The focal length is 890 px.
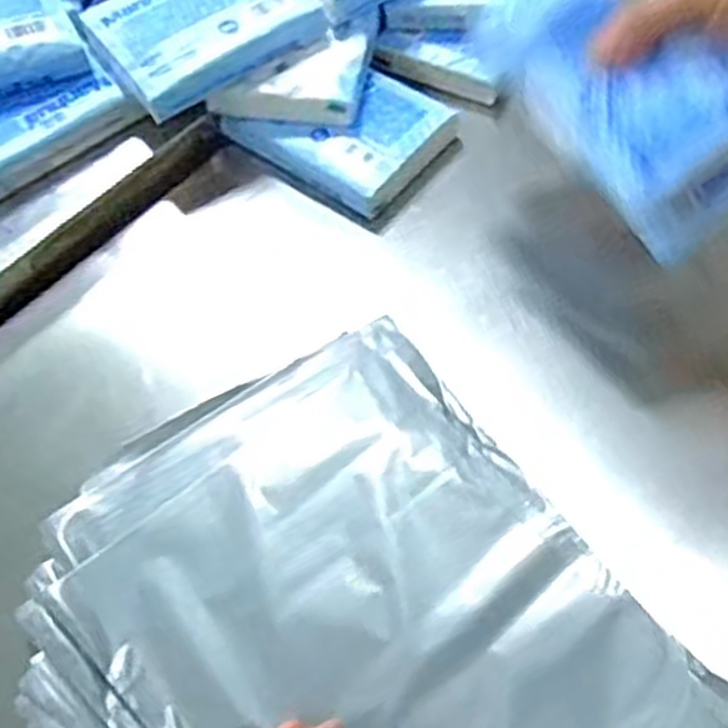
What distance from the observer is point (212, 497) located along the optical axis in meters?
0.439

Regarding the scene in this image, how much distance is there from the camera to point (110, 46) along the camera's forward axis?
0.532 meters

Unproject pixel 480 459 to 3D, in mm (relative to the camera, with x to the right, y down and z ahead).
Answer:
(58, 47, 434)

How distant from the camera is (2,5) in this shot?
538 millimetres

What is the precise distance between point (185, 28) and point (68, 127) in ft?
0.282

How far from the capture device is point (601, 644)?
37.5cm

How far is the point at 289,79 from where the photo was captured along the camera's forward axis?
1.737 ft

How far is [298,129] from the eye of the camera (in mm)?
542

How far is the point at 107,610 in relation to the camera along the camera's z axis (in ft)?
1.340

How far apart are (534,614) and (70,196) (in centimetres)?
34.8

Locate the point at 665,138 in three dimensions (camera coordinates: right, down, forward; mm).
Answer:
(139, -104, 400)

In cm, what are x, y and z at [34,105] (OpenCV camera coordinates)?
(-17.9, -14.3, 53.3)

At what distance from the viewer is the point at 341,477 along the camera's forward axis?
17.44 inches

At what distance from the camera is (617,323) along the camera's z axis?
0.520 metres

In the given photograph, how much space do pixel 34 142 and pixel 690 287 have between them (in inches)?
14.89

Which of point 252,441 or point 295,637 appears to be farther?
point 252,441

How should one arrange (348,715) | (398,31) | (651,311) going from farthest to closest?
(398,31) > (651,311) > (348,715)

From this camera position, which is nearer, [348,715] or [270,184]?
[348,715]

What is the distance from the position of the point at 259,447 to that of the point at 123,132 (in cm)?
21.4

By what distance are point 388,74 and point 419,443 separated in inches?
10.16

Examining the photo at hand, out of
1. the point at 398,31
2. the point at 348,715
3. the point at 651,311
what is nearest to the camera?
the point at 348,715

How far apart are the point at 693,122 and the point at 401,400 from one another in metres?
0.194

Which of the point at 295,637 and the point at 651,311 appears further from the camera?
the point at 651,311
